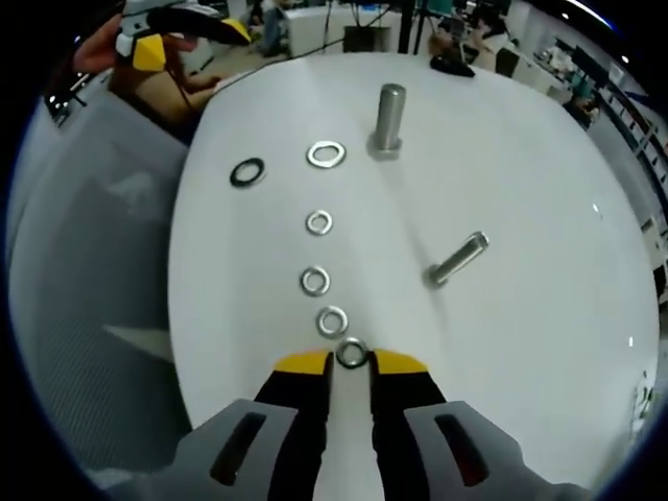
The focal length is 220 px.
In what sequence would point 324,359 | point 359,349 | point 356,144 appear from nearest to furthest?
1. point 324,359
2. point 359,349
3. point 356,144

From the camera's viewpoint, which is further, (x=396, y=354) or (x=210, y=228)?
(x=210, y=228)

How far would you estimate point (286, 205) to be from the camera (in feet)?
0.54

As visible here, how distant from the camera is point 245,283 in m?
0.14

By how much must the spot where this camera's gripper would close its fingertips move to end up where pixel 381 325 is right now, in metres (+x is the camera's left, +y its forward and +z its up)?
(-0.020, 0.003, 0.019)

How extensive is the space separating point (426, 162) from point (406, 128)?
0.05 m

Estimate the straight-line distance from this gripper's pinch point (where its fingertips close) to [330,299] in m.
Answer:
0.04

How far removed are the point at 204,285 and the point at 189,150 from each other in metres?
0.19

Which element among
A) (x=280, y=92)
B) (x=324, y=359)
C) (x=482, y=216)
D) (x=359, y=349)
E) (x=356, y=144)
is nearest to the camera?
(x=324, y=359)

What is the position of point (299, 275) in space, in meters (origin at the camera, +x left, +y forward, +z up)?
(0.028, 0.143, -0.013)

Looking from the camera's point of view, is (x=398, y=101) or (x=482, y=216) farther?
(x=482, y=216)

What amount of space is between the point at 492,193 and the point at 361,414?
21.0cm

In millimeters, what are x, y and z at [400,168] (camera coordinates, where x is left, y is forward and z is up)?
(-51, 177, 75)

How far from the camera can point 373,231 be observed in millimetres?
154

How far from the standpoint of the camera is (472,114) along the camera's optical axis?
22.6cm

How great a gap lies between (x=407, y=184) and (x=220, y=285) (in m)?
0.16

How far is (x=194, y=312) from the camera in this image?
0.13 meters

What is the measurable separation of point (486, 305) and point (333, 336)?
0.11 m

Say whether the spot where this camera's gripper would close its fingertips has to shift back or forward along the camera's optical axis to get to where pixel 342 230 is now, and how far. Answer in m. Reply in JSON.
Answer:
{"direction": "forward", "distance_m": 0.029}

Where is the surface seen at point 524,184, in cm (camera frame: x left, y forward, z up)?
(-20.6, 17.6, 8.0)

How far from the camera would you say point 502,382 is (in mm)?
107

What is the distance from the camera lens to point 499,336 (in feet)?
0.40

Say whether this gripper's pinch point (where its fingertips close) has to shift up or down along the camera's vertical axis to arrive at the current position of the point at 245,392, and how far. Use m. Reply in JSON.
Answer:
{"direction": "down", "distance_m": 0.027}

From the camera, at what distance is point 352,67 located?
11.00 inches

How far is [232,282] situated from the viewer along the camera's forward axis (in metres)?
0.14

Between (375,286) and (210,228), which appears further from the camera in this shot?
(210,228)

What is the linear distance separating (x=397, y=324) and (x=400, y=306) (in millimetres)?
11
